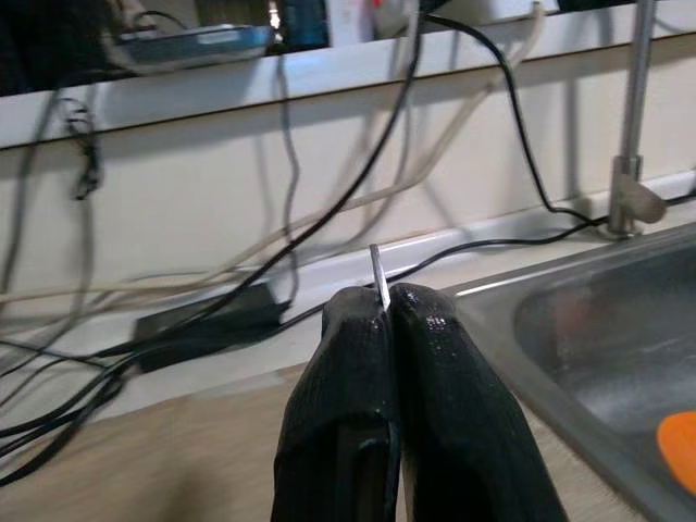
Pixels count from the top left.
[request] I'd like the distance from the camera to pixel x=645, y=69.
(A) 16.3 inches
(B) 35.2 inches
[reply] (A)
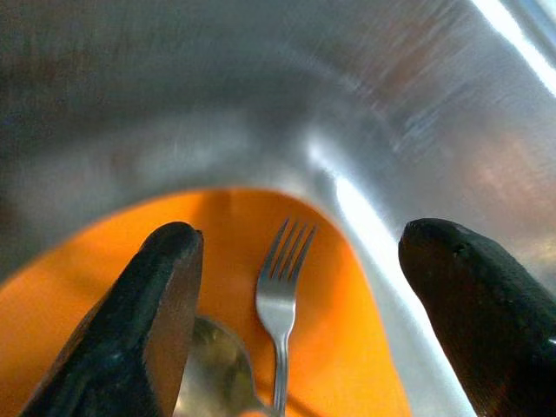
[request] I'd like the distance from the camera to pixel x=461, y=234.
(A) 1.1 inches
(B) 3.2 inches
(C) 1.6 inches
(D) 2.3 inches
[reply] (B)
